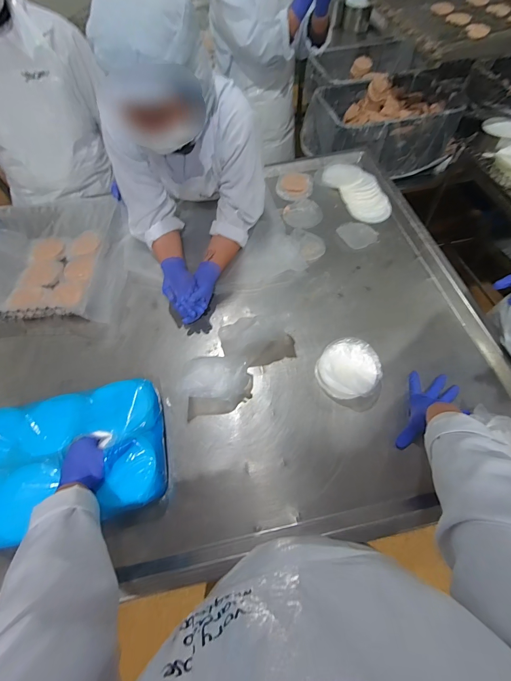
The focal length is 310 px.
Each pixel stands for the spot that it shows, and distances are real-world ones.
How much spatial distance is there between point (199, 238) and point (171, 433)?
58.5 centimetres

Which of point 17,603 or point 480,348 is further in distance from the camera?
point 480,348

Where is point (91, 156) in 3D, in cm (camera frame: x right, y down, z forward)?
(-55.5, -62.1, 105.5)

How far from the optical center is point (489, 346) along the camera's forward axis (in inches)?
28.55

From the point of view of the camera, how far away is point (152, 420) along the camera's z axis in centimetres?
63.3

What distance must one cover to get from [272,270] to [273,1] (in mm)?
1060

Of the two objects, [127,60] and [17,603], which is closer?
[17,603]

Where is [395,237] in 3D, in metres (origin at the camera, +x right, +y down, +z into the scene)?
(0.407, -0.301, 0.911)

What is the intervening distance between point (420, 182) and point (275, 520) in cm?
148.8

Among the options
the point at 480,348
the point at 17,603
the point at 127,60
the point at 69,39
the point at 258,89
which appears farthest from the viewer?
the point at 258,89

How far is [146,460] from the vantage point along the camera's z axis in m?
0.587

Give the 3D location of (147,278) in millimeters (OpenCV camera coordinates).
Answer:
(-301, -174, 869)

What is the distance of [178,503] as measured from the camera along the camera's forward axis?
604mm

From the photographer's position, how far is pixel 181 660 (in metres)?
0.224

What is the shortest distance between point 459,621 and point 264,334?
54.7 centimetres

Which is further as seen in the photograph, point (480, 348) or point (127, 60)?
point (480, 348)

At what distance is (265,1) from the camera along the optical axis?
1.134 meters

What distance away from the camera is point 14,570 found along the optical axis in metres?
0.371

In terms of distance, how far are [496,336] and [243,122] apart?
77.7 cm

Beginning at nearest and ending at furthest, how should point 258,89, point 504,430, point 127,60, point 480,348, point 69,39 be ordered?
point 127,60 → point 504,430 → point 480,348 → point 69,39 → point 258,89

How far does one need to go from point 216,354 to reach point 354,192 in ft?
2.412

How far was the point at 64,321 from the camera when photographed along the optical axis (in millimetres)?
830

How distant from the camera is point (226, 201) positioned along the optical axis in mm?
878
